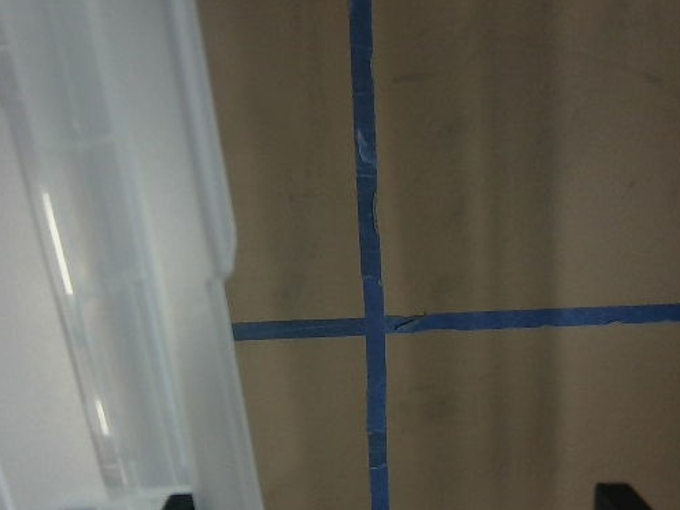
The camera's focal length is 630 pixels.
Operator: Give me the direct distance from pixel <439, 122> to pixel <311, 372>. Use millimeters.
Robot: 141 millimeters.
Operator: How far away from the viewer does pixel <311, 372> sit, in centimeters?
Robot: 33.0 centimeters.
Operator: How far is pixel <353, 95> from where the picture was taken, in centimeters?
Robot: 28.9 centimeters.
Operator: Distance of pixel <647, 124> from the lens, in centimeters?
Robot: 28.9 centimeters.
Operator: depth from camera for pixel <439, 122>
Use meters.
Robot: 0.292 meters.
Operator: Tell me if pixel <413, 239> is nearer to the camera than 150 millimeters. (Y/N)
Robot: N.
